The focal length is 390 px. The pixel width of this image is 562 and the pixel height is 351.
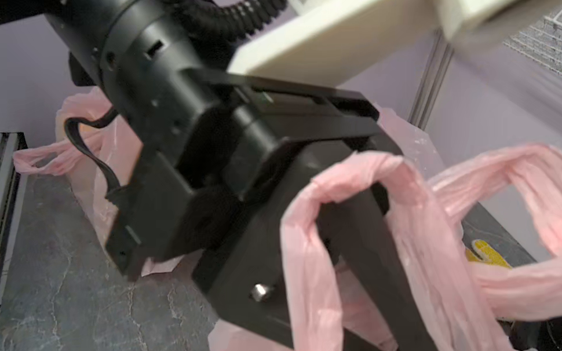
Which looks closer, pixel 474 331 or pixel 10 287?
pixel 474 331

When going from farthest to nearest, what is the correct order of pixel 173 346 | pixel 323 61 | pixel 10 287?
pixel 10 287, pixel 173 346, pixel 323 61

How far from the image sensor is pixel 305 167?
0.11 metres

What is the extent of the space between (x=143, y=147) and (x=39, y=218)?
1.610ft

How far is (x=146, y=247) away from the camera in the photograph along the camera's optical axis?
0.11m

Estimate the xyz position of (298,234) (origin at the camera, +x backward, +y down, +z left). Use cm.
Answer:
(-9.0, 1.3, -0.4)

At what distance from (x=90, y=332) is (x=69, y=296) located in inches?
2.06

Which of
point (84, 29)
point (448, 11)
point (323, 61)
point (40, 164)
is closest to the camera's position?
point (448, 11)

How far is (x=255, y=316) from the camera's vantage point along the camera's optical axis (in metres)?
0.12

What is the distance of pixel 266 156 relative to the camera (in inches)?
3.91

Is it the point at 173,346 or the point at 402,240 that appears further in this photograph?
the point at 173,346

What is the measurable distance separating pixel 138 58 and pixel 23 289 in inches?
15.67

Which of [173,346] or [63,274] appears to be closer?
[173,346]

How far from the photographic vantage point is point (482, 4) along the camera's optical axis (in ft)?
0.26

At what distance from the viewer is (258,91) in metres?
0.11

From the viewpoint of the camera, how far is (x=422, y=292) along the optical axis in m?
0.10

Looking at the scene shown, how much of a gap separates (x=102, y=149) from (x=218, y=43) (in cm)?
37.0

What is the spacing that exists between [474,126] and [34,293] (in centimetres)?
71.7

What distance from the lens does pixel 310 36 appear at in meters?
0.10

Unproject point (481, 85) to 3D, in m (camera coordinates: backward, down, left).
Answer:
(-0.708, -0.152, -0.372)

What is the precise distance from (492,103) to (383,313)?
0.69 metres

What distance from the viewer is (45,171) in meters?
0.48

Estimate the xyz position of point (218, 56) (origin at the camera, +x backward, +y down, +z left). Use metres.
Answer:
(-0.132, -0.034, 0.019)
